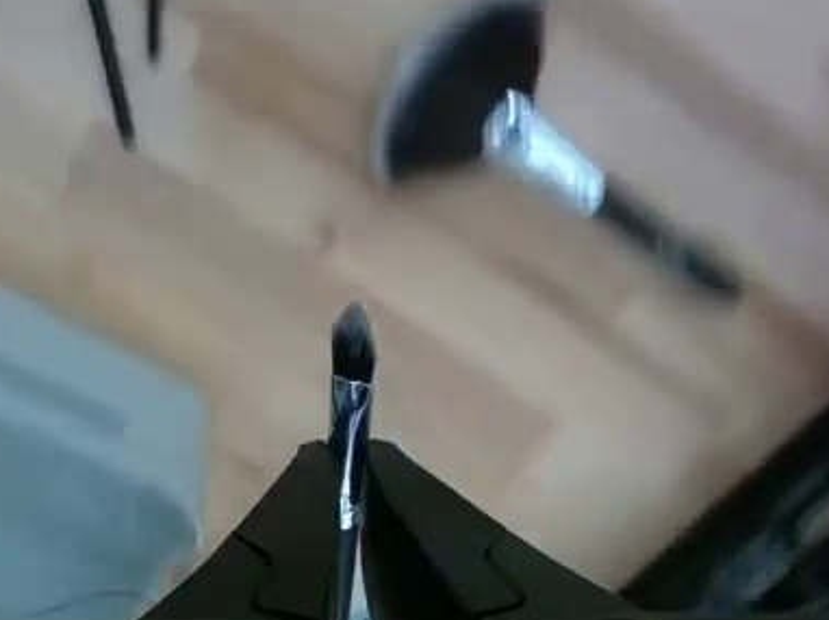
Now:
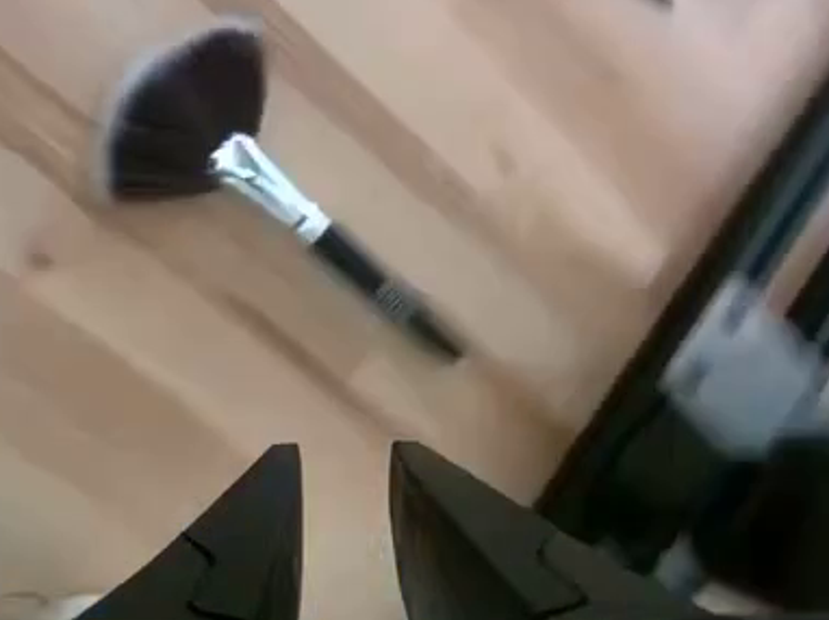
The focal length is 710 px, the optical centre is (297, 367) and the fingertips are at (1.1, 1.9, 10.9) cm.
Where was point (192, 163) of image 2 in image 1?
[462, 131]
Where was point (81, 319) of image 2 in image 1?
[365, 286]
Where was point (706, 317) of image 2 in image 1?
out of view
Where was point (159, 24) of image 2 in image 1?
[430, 10]
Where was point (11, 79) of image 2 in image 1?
[296, 78]
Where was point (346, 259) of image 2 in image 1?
[620, 208]
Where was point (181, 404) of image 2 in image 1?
[456, 351]
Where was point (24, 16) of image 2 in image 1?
[303, 13]
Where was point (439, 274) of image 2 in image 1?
[725, 211]
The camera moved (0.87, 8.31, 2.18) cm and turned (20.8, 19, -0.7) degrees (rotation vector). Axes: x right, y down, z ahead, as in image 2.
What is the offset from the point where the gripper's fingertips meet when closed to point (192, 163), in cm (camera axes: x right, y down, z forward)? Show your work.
Same point in image 1: (462, 131)
Lens distortion: small
With the camera's turn undone = (462, 131) rotated by (-20.8, -19, 0.7) degrees = (220, 402)
Disparity in y = 402 - 163 = 239 px
Pixels from centre = 402 - 367 = 35 px
Depth = (focal length * move down - pixels from centre * move ahead) / disparity = (710 * 8.31 - 35 * 2.18) / 239 = (5900.1 - 76.3) / 239 = 5823.8 / 239 = 24.4 cm
Right of the camera = (x - centre x) * depth / focal length = (192 - 297) * 24.4 / 710 = -3.6 cm
Down from the camera = (y - centre y) * depth / focal length = (163 - 367) * 24.4 / 710 = -7.0 cm
Offset = (right, down, depth) - fingertips = (-3.6, -7.0, 24.4) - (1.1, 1.9, 10.9) = (-4.7, -8.9, 13.5) cm
Is that point where the fingertips would close? no
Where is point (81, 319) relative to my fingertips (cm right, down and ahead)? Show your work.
Same point in image 1: (365, 286)
Lens distortion: small
With the camera's turn undone = (365, 286) rotated by (-20.8, -19, 0.7) degrees = (121, 551)
Disparity in y = 551 - 319 = 232 px
Pixels from centre = 551 - 367 = 184 px
Depth = (focal length * move down - pixels from centre * move ahead) / disparity = (710 * 8.31 - 184 * 2.18) / 232 = (5900.1 - 401.12) / 232 = 5498.98 / 232 = 23.7 cm
Right of the camera = (x - centre x) * depth / focal length = (81 - 297) * 23.7 / 710 = -7.2 cm
Down from the camera = (y - centre y) * depth / focal length = (319 - 367) * 23.7 / 710 = -1.6 cm
Offset = (right, down, depth) - fingertips = (-7.2, -1.6, 23.7) - (1.1, 1.9, 10.9) = (-8.3, -3.5, 12.8) cm
Is that point where the fingertips would close? no
